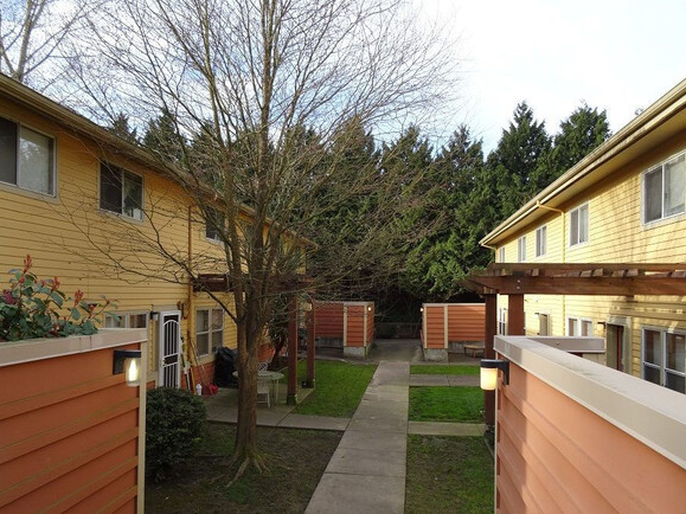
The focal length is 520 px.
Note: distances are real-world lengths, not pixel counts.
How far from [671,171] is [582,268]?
1.86 metres

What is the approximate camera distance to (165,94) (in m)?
6.72

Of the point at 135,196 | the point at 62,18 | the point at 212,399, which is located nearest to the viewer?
the point at 62,18

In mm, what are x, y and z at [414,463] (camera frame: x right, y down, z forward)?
(1040, 3030, 7613)

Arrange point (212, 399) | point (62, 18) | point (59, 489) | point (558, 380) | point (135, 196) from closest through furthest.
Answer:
point (558, 380), point (59, 489), point (62, 18), point (135, 196), point (212, 399)

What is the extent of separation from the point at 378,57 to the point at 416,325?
2378 centimetres

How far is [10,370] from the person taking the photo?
2764 mm

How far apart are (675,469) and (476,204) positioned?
92.8 feet

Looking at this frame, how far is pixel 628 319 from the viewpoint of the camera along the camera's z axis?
343 inches

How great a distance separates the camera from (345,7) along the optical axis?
699cm

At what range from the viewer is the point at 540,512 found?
8.13 feet

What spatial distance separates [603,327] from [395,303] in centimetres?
2002

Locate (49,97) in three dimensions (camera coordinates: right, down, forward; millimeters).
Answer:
(-3936, -2134, 6840)

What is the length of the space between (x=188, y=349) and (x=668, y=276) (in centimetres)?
934

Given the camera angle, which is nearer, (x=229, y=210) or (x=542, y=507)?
(x=542, y=507)

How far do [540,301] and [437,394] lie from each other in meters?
4.40

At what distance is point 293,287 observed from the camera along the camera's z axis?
29.6 ft

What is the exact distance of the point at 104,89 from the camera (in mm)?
6800

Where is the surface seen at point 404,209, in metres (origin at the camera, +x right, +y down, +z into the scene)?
(0.92, -0.72, 7.79)

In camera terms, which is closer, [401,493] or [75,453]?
[75,453]

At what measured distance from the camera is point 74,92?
6.96 meters

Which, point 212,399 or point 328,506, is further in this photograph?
point 212,399

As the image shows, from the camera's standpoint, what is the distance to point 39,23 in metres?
10.5
